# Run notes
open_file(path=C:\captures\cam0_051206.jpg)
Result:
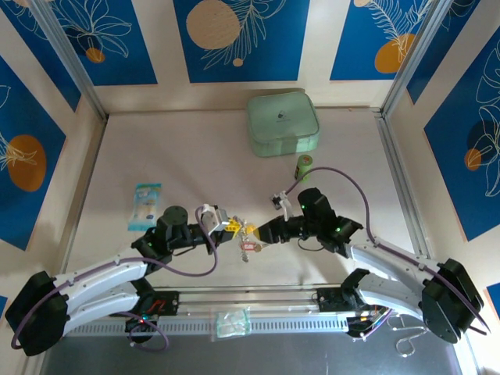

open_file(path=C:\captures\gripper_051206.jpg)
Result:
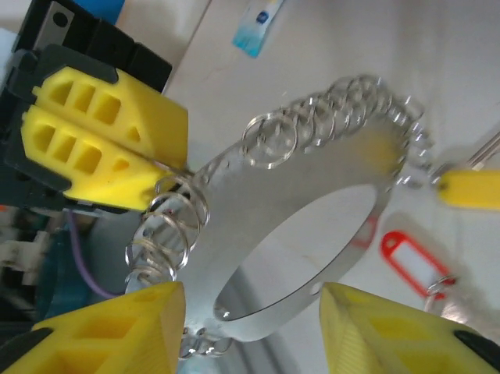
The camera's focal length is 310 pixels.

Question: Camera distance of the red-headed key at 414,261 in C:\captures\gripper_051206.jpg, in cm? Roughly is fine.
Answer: 19

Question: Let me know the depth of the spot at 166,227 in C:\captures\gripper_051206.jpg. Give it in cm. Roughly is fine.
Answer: 10

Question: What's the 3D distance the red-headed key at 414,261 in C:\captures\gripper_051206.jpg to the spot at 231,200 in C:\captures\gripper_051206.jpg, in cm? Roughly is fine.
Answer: 14

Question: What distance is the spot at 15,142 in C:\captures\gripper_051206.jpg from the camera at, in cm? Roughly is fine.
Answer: 12

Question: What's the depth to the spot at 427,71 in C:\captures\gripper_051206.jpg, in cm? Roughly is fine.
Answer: 21

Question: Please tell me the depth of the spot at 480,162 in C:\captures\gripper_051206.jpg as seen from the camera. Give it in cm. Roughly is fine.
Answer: 17

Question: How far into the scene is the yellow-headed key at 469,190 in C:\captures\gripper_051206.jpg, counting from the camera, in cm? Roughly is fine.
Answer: 17

